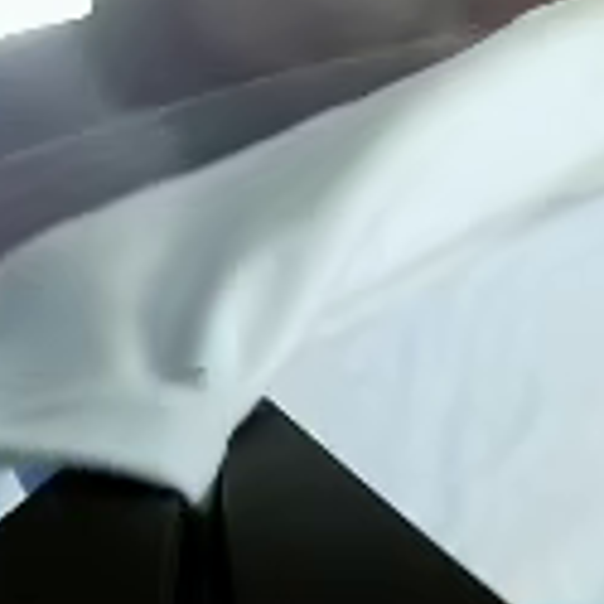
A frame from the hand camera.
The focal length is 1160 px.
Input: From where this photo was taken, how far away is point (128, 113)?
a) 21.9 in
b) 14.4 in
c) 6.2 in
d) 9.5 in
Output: b) 14.4 in
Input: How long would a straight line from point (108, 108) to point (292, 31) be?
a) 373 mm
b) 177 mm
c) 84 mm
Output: c) 84 mm
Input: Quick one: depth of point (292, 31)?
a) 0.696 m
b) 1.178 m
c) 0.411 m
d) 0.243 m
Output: c) 0.411 m
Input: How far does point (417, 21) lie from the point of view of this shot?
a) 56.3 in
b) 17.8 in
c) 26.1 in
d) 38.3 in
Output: b) 17.8 in
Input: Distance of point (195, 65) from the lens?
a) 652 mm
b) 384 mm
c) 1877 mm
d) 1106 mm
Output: b) 384 mm
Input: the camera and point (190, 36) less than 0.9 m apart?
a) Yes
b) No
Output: a) Yes
